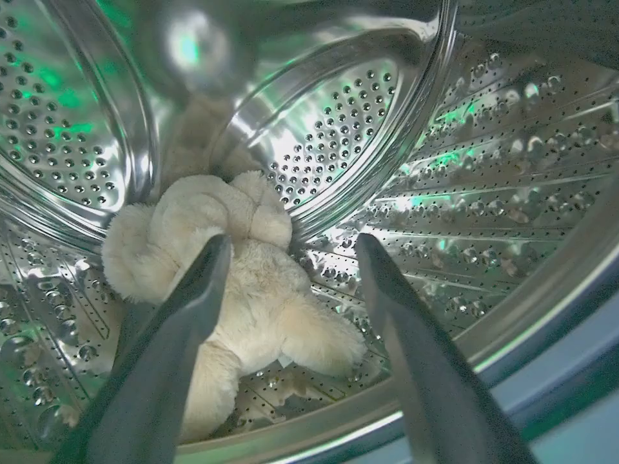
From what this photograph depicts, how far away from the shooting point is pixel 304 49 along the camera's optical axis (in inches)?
12.17

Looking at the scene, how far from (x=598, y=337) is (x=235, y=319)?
0.213m

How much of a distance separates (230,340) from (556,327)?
0.677 feet

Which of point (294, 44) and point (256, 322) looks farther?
point (294, 44)

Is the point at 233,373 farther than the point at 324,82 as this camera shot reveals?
No

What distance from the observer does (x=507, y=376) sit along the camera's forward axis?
0.137 meters

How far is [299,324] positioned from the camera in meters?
0.262

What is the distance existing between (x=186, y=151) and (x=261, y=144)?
0.266ft

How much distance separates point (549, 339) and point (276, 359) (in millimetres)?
197

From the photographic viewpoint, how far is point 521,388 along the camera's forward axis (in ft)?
0.432

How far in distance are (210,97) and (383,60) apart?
18.1cm

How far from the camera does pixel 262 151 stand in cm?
35.6

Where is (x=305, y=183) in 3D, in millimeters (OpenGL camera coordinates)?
(-6, 56, -370)

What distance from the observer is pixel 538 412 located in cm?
12.6

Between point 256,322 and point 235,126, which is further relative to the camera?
point 235,126

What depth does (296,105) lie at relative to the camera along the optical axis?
341mm

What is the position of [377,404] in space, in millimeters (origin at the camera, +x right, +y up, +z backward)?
(35, -91, -168)

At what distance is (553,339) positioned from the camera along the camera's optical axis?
126mm

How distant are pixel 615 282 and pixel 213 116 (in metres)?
0.330

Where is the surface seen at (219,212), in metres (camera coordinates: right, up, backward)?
(-0.081, 0.017, -0.277)

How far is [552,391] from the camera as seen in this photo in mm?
124
